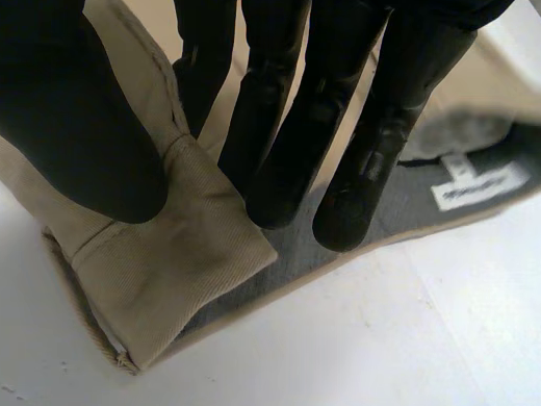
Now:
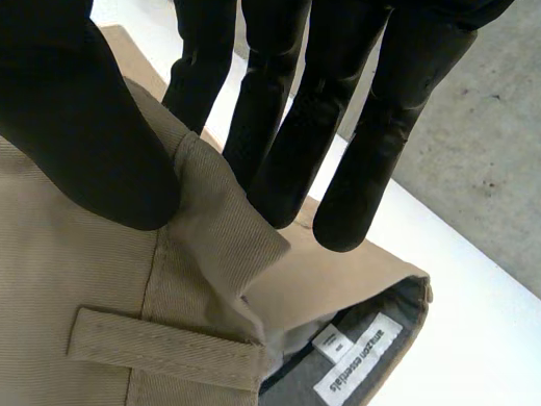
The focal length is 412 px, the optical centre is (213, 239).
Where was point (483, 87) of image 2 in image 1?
out of view
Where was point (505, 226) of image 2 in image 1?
out of view
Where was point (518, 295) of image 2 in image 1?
out of view
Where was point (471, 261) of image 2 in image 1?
out of view
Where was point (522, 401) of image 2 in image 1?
out of view
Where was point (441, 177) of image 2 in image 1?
out of view
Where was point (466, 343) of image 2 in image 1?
out of view
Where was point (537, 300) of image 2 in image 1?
out of view
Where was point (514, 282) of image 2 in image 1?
out of view
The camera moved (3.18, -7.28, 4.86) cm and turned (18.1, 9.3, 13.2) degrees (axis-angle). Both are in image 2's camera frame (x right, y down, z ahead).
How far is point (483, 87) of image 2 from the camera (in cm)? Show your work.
In image 1: out of view, so can't triangulate
Estimated depth ~ 54.9 cm
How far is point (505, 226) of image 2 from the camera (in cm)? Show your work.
In image 1: out of view, so can't triangulate
Estimated depth ~ 56.7 cm
